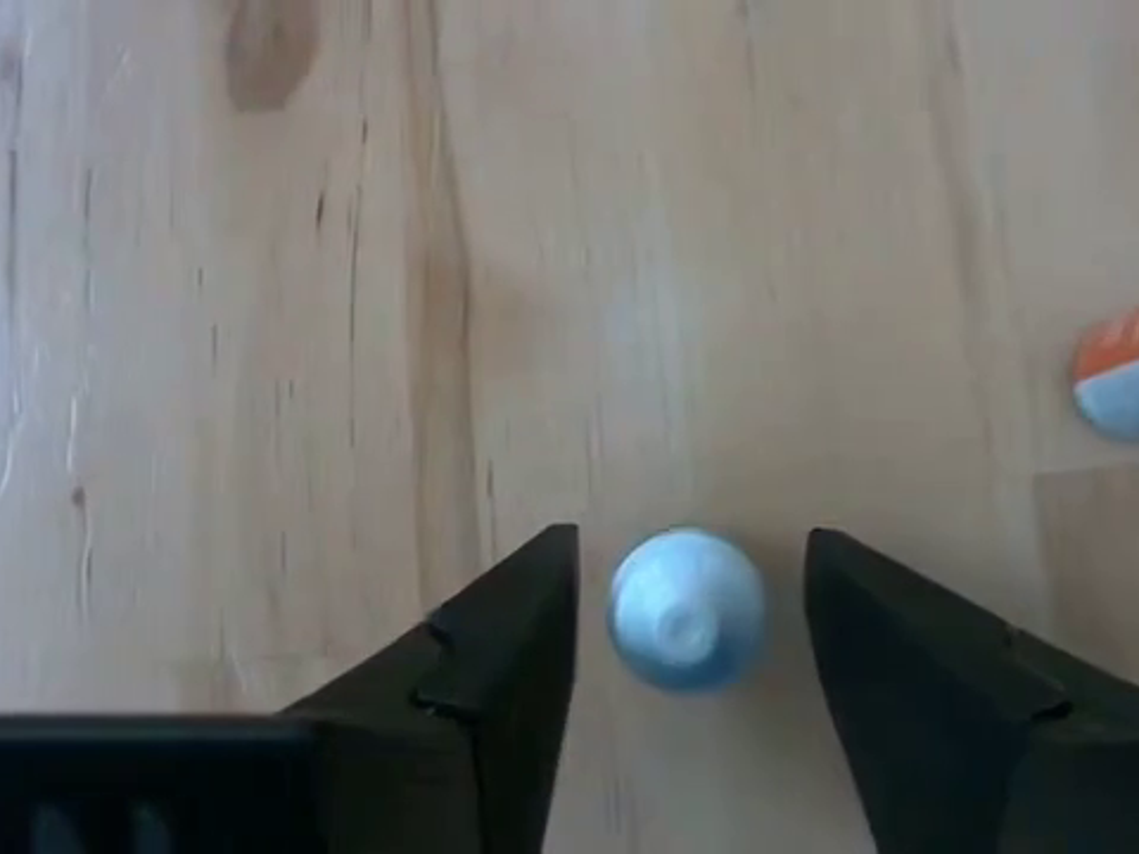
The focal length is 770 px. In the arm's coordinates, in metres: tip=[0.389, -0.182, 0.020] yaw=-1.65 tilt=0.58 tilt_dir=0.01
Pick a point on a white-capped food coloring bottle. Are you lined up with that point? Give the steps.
White-capped food coloring bottle: at (686, 603)
Going straight down, the gripper lands at: (707, 568)
Error right in the image ≈ -0.003 m
Error up in the image ≈ -0.005 m
Image right, in the arm's axes = (cos(yaw), sin(yaw)) = (cos(-1.65), sin(-1.65)) = (-0.079, -0.997)
Image up, in the arm's axes = (-sin(yaw), cos(yaw)) = (0.997, -0.079)
Move = error right * image right + error up * image up = -0.003 * (-0.079, -0.997) + (-0.005) * (0.997, -0.079) = (-0.005, 0.003) m
Target = tip + move = (0.389, -0.182) + (-0.005, 0.003) = (0.384, -0.179) m
Length of the move = sqrt((-0.005)^2 + 0.003^2) = 0.006 m
Lined up (within 0.02 m)? 0.006 < 0.02, so yes
